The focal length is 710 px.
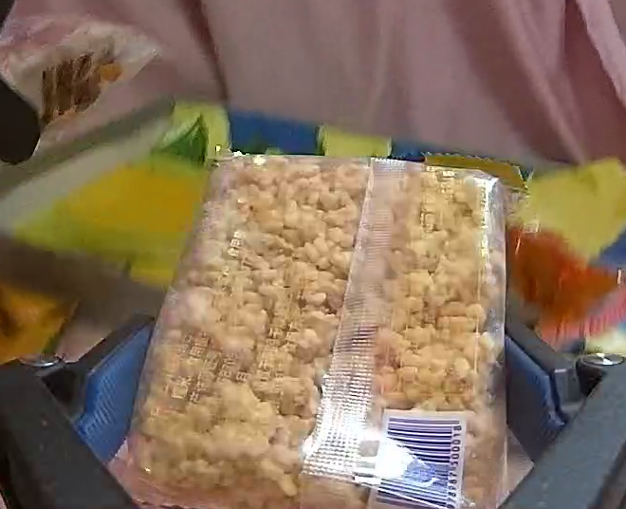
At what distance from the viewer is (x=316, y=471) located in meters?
0.109

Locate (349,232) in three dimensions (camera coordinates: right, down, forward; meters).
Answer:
(0.007, -0.004, 0.142)

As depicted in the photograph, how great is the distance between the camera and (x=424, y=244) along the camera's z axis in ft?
0.455

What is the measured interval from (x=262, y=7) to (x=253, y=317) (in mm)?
407

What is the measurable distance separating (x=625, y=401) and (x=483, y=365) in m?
0.037

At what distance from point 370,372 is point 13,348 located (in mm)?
202

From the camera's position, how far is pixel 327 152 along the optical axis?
19.74 inches

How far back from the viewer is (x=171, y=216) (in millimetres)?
426

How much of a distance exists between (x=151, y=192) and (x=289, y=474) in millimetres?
366

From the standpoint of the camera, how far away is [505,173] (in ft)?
1.533

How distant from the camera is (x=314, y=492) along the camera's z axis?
108 millimetres

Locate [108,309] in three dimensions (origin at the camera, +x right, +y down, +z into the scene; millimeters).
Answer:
(-89, 25, 302)

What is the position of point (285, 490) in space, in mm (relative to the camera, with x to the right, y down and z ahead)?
(-4, 38, 108)

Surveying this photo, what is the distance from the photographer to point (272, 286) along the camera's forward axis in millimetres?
134

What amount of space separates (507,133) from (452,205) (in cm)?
37.2

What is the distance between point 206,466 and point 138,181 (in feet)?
1.244

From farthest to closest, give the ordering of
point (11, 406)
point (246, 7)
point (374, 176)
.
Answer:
1. point (246, 7)
2. point (374, 176)
3. point (11, 406)

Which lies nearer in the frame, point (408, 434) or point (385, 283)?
point (408, 434)

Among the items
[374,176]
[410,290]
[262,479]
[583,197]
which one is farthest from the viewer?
[583,197]

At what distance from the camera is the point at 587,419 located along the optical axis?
0.080 meters

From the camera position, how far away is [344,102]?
0.519m

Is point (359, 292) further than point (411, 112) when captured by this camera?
No
